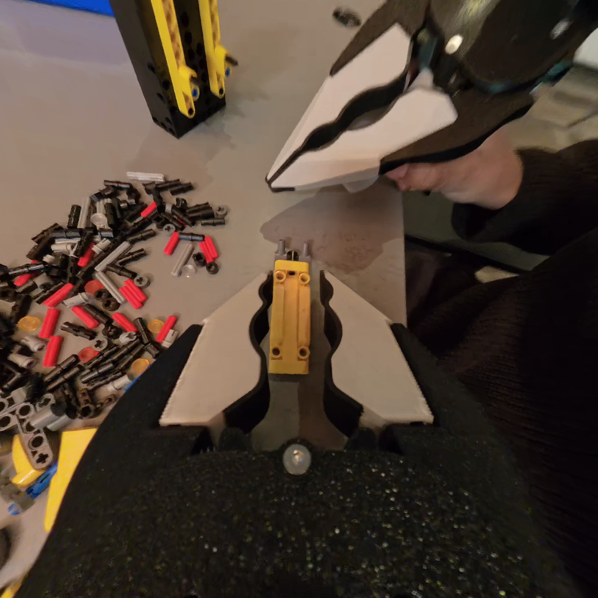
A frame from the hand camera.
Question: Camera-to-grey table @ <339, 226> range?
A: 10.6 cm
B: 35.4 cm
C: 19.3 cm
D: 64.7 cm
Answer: C: 19.3 cm

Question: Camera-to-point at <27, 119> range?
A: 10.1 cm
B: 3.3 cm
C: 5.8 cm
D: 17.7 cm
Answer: D: 17.7 cm

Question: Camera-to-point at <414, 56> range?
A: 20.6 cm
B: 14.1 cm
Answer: B: 14.1 cm

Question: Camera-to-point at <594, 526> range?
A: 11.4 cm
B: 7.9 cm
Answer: A: 11.4 cm

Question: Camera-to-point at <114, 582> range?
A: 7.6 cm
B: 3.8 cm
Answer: B: 3.8 cm

